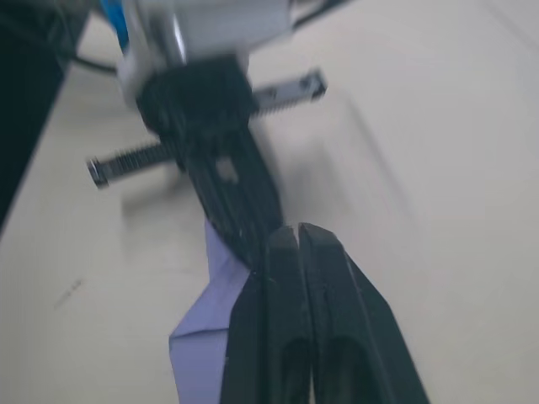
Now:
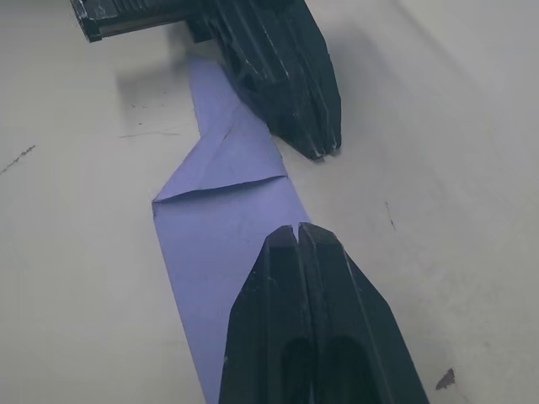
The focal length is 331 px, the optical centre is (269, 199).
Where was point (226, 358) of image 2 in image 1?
on the gripper
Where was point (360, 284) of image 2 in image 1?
on the gripper
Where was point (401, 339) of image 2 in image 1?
on the gripper
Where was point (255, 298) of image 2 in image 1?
on the gripper
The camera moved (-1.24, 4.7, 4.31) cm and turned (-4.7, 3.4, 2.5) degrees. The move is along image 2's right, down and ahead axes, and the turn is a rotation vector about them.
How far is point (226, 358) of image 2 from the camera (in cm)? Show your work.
Match in image 1: it moves with the camera, so can't triangulate
Estimated depth ≈ 6.0 cm
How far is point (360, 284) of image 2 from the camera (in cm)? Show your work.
Match in image 1: it moves with the camera, so can't triangulate
Estimated depth ≈ 7.1 cm
